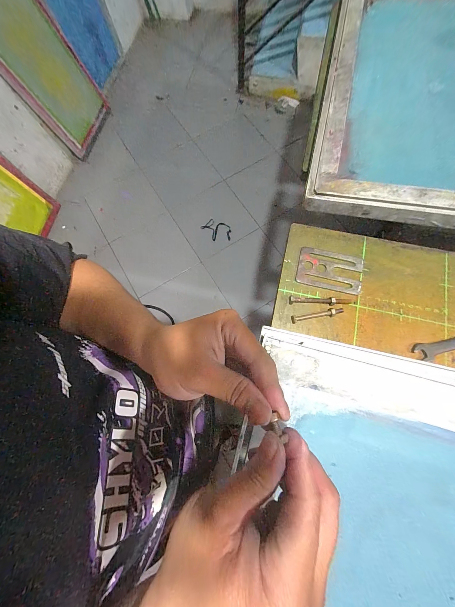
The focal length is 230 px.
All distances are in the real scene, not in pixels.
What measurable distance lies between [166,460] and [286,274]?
0.787 ft

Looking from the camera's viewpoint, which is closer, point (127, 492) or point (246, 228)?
point (127, 492)

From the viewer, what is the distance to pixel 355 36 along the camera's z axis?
369 millimetres

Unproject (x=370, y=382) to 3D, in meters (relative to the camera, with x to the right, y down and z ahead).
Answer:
(0.130, 0.071, 0.210)

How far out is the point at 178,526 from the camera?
0.418ft

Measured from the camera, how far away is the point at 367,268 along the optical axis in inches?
11.75

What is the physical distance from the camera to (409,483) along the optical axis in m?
0.20

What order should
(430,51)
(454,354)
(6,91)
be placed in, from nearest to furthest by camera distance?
1. (454,354)
2. (430,51)
3. (6,91)

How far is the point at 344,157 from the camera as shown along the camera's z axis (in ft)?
1.11

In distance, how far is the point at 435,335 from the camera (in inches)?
10.76

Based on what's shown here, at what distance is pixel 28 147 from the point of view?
1.23 metres

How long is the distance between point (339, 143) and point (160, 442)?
1.373ft

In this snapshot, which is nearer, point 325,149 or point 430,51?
point 325,149

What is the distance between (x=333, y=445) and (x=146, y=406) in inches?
7.02

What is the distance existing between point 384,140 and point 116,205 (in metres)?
1.78

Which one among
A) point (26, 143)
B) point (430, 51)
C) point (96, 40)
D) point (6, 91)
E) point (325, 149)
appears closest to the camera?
point (325, 149)

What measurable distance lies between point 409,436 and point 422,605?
0.12 m

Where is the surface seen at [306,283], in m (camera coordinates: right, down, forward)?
(0.100, -0.025, 0.295)

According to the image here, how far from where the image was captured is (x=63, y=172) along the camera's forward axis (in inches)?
59.88

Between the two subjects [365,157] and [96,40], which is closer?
[365,157]

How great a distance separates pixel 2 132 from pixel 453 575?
6.020ft

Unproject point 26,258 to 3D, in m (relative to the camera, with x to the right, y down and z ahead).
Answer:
(-0.179, -0.040, 0.206)

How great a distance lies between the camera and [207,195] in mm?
1473
